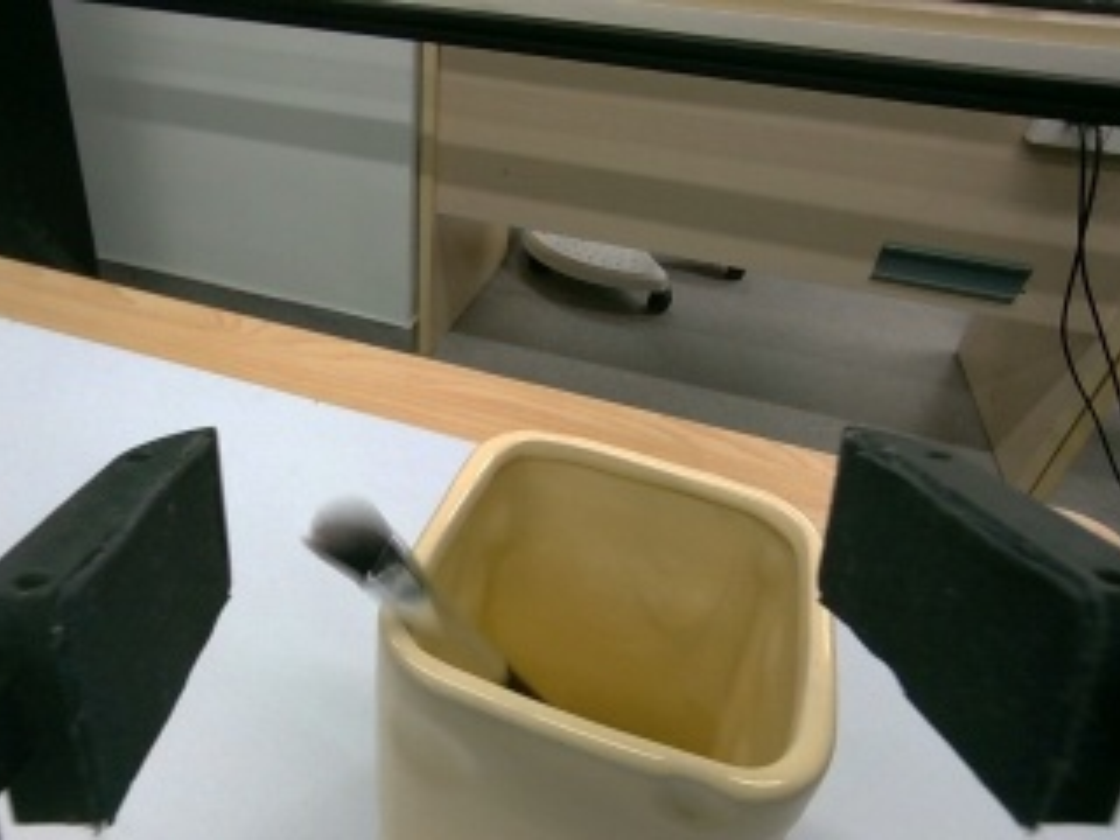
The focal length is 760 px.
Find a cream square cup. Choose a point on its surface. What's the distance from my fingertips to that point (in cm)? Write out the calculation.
Where the fingertips would meet: at (520, 463), depth ~ 11.2 cm
Cream square cup: at (628, 568), depth ~ 20.1 cm
Ahead = object depth - fingertip depth = 20.1 - 11.2 = 8.9 cm
Right of the fingertips ~ 3.5 cm
Down from the fingertips ~ 3.3 cm
Distance = sqrt(ahead**2 + right**2 + down**2) = sqrt(8.9**2 + 3.5**2 + 3.3**2) = 10.1 cm
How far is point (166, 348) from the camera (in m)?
0.467
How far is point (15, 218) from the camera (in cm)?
141.3
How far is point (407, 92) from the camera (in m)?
1.332
